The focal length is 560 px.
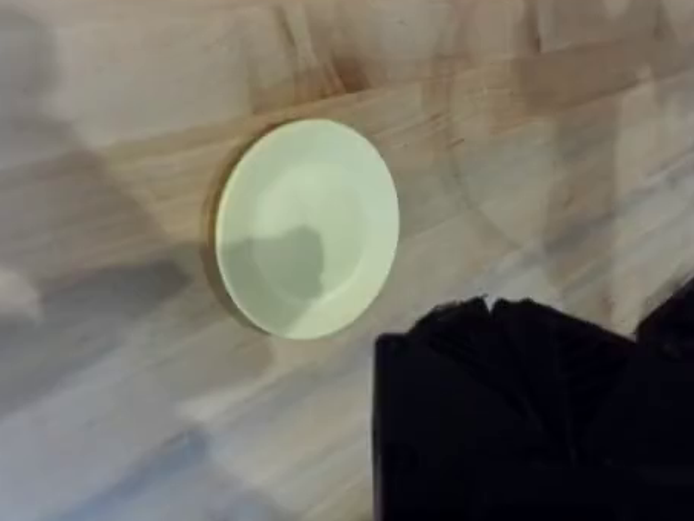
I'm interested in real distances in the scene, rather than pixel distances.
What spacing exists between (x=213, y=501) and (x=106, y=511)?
0.180 feet

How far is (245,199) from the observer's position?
0.888ft

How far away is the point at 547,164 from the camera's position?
0.428 meters

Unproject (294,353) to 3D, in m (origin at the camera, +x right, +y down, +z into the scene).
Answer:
(-0.029, 0.052, 0.310)

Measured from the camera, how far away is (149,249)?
0.251m

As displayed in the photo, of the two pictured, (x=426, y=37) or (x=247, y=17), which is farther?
(x=426, y=37)

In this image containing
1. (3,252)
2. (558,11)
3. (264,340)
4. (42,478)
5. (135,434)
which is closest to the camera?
(3,252)

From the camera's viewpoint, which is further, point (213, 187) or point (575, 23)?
point (575, 23)

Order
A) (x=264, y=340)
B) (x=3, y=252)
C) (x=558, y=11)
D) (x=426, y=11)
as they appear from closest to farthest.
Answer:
(x=3, y=252) < (x=264, y=340) < (x=426, y=11) < (x=558, y=11)

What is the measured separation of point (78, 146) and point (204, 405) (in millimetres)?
135

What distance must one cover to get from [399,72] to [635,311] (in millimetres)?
398

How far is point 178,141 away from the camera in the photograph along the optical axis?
251mm

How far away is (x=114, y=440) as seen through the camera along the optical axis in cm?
25.6

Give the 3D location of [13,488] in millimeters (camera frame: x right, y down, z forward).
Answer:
(-138, 94, 233)

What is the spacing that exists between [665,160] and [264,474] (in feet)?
1.609

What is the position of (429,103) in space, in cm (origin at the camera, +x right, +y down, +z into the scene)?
(5.1, -9.5, 34.0)

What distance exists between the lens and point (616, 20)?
0.452 meters

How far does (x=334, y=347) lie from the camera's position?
0.327 metres

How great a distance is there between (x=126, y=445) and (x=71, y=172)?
0.125m

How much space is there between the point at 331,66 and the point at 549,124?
205 millimetres

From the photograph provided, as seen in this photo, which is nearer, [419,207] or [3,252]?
[3,252]

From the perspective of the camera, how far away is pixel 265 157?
10.71 inches

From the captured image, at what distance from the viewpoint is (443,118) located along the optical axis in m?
0.350
